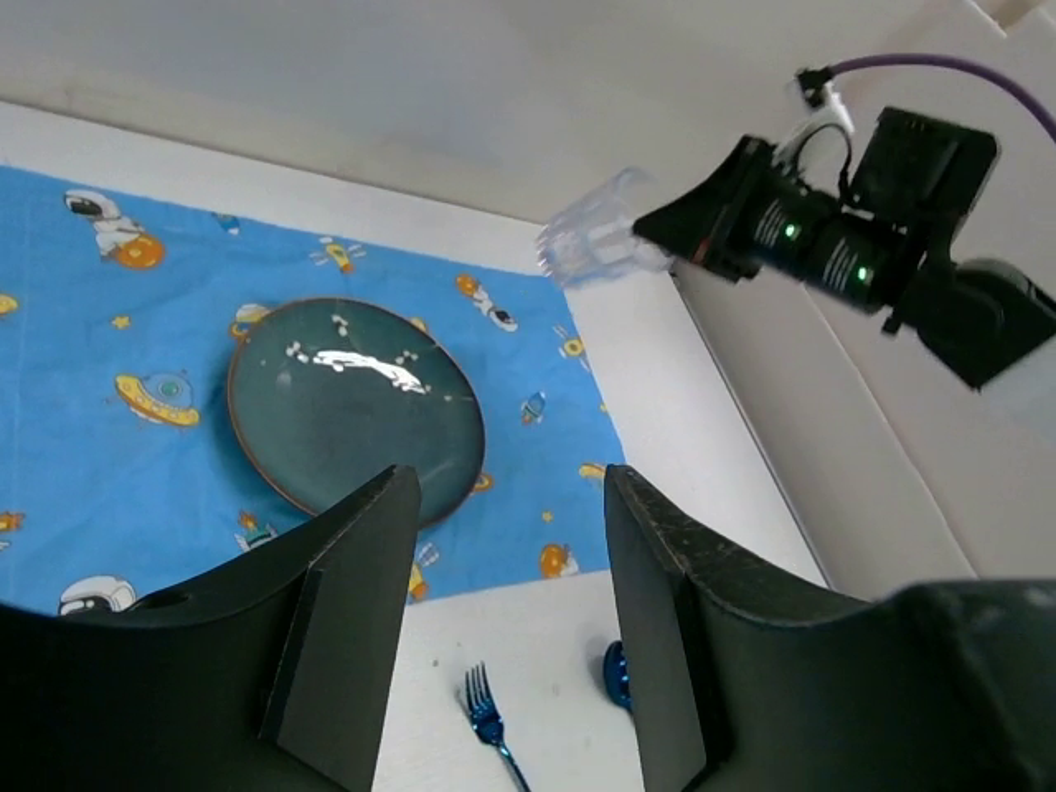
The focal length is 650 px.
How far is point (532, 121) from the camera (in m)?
0.703
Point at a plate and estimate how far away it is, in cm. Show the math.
Position in the image: (342, 395)
Opposite edges: (228, 395), (482, 422)
Apparent size = √((482 - 228)² + (422 - 395)²) = 255 px
True size ≈ 21.2 cm
Depth = focal length · true size / apparent size = 650 · 21.2 / 255 = 54.0 cm
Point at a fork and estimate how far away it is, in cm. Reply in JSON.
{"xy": [485, 718], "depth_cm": 47.0}
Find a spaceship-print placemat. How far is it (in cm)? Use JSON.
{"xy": [129, 296], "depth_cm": 47.3}
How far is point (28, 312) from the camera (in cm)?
42.5
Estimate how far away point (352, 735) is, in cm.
9.8
